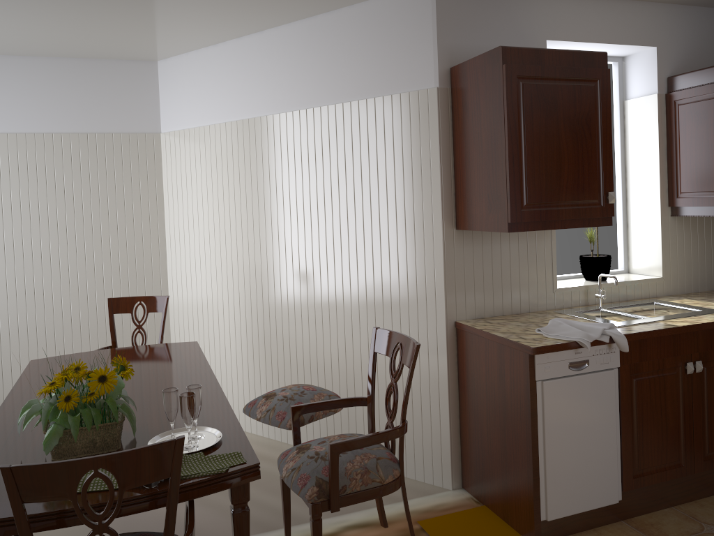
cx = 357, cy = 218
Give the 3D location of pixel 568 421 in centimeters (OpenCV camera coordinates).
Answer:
(86, 82, 251)

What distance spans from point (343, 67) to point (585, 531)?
246cm

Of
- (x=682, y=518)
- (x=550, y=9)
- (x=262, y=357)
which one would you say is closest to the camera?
(x=682, y=518)

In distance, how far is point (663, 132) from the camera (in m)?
3.44

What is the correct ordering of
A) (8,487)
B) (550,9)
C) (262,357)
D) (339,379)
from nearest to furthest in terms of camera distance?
(8,487), (550,9), (339,379), (262,357)

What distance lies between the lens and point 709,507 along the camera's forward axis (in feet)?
8.93

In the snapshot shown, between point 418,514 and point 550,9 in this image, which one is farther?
point 550,9

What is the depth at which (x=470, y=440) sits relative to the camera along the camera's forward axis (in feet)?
9.57

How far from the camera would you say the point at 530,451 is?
2.47 meters

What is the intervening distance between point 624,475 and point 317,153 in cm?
214

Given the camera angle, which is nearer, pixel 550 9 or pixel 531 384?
pixel 531 384

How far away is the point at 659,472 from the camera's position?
106 inches

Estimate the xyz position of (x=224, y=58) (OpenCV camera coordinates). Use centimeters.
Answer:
(-83, -100, 386)

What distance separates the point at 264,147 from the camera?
367 centimetres

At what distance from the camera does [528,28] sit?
123 inches

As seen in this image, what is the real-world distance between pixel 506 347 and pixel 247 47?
2.34 metres

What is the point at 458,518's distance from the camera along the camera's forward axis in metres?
2.72

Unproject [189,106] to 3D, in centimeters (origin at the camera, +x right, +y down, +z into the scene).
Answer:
(-111, -75, 410)

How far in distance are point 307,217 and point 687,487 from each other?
2254 mm

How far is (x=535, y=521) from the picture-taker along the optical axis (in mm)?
2470

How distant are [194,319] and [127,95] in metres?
1.59

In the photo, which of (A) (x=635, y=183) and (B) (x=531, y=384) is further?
(A) (x=635, y=183)

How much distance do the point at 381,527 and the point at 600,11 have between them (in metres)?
2.78
